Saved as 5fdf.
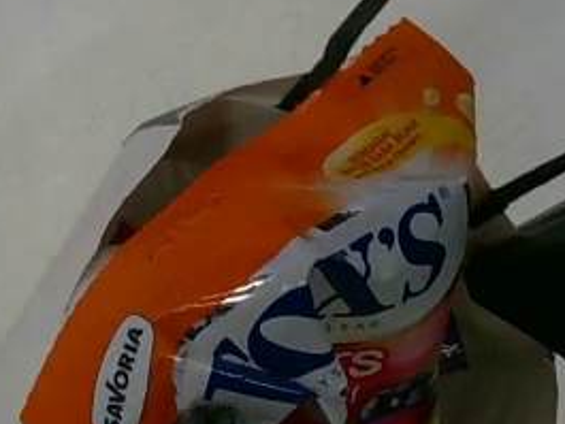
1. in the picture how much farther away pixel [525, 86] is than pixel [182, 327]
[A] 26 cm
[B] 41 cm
[A] 26 cm
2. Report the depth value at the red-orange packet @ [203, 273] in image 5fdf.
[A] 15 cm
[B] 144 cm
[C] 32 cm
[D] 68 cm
[A] 15 cm
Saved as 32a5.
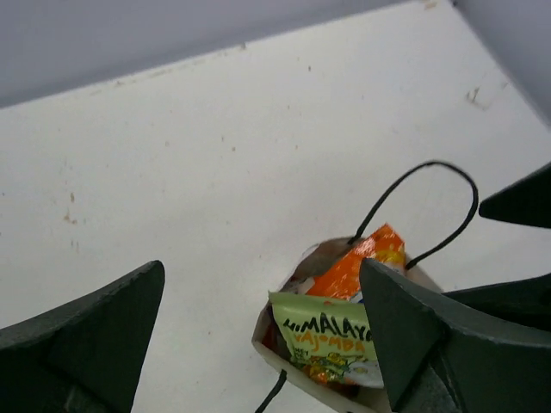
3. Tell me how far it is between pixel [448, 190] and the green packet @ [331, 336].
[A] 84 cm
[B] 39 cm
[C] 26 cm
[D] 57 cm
[B] 39 cm
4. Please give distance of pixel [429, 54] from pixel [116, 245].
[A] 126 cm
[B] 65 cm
[B] 65 cm
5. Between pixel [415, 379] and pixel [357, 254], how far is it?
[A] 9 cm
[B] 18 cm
[B] 18 cm
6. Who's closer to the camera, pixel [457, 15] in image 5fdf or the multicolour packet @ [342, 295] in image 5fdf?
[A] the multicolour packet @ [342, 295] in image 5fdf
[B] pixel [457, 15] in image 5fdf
[A] the multicolour packet @ [342, 295] in image 5fdf
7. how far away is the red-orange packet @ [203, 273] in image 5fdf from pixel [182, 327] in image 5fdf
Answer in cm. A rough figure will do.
1 cm
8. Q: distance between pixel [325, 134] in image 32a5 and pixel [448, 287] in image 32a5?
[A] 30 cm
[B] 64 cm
[A] 30 cm
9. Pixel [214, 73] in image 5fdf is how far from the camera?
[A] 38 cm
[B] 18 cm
[A] 38 cm
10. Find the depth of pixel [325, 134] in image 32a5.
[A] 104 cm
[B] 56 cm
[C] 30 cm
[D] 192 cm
[B] 56 cm
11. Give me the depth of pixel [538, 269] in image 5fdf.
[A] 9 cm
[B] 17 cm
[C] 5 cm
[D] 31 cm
[B] 17 cm
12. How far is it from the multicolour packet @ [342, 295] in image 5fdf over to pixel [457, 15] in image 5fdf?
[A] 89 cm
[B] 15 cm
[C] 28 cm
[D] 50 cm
[C] 28 cm
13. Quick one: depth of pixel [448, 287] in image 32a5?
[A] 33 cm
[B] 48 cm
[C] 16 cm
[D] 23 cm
[B] 48 cm
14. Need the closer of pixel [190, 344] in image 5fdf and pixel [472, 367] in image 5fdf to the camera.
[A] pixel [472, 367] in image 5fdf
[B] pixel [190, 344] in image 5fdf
[B] pixel [190, 344] in image 5fdf
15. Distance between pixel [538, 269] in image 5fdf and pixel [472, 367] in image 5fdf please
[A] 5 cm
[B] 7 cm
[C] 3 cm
[A] 5 cm
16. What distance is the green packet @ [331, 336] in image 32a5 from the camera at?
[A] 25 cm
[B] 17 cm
[A] 25 cm
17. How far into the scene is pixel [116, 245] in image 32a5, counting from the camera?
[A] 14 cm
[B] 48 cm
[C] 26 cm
[B] 48 cm
